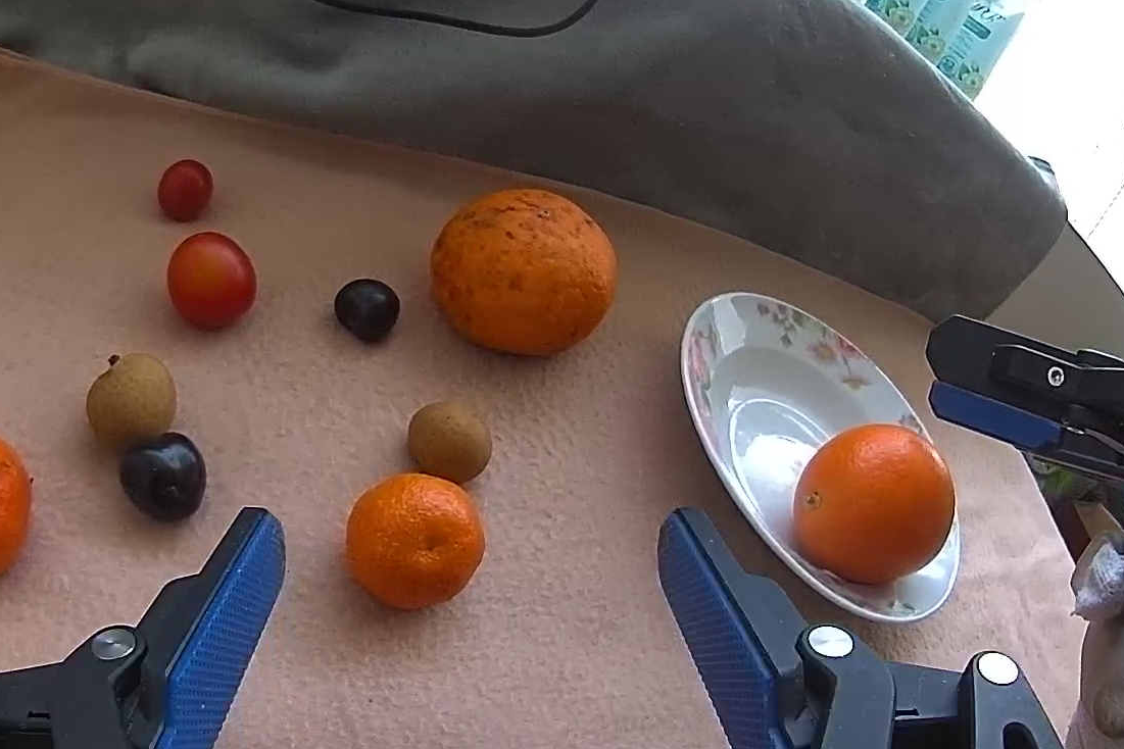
Grasp planning: width of the tiny orange located at x=412, y=549? 3.7 centimeters
How far does the camera sit from the tan oval fruit located at x=129, y=402? 15.7 centimeters
